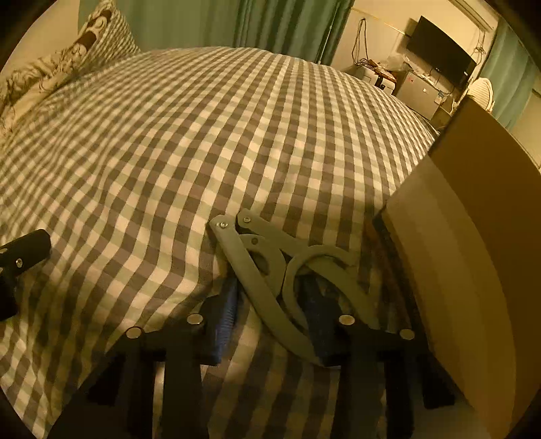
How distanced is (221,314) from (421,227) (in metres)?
0.095

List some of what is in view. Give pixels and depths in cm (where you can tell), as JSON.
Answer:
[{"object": "cardboard box", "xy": [473, 253]}, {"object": "checked bedspread", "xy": [203, 135], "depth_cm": 13.2}, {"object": "grey folding plastic hanger", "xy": [271, 270]}]

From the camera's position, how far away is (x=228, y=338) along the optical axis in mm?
72

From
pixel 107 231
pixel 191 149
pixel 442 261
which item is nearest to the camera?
pixel 442 261

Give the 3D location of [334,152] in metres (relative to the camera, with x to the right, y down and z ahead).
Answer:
(0.049, -0.055, 0.145)

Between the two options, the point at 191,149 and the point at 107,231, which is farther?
the point at 191,149

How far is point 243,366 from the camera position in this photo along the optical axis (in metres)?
0.073

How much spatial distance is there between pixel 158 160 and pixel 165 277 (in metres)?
0.075

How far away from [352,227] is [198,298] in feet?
0.290

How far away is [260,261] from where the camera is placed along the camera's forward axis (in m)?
0.099

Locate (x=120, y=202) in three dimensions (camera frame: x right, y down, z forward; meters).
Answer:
(-0.087, -0.014, 0.098)

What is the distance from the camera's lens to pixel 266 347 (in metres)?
0.079

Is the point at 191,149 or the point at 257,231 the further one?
the point at 191,149

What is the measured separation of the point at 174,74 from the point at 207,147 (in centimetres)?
15.4

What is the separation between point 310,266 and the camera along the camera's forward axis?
0.317ft

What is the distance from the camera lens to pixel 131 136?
12.0 cm

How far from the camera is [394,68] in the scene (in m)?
1.100

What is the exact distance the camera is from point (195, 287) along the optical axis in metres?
0.092
